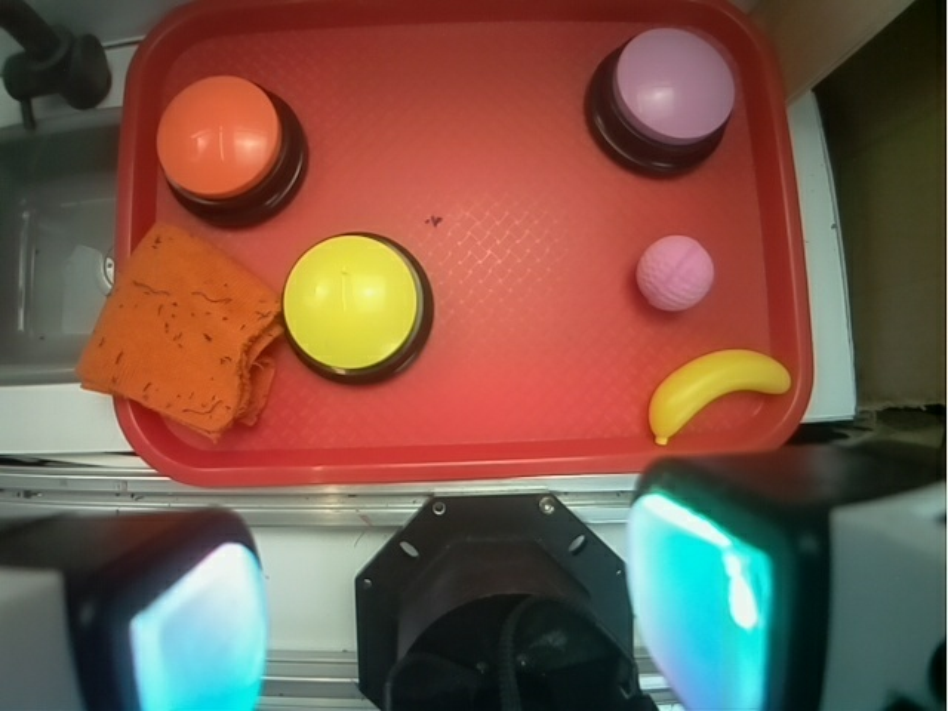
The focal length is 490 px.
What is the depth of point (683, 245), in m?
0.262
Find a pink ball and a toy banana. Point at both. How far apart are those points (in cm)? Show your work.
Pink ball: at (673, 274), depth ≈ 26.1 cm
Toy banana: at (719, 388), depth ≈ 28.0 cm
Difference across the image ≈ 7.3 cm
Depth difference = 28.0 - 26.1 = 1.9 cm
Total distance = √(difference across the image² + depth difference²) = √(7.3² + 1.9²) = 7.5 cm
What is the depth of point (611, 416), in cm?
29.7
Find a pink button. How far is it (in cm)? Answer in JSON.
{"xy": [670, 88], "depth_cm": 27.0}
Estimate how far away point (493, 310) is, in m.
0.298
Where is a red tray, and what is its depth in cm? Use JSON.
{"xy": [505, 430], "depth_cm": 29.7}
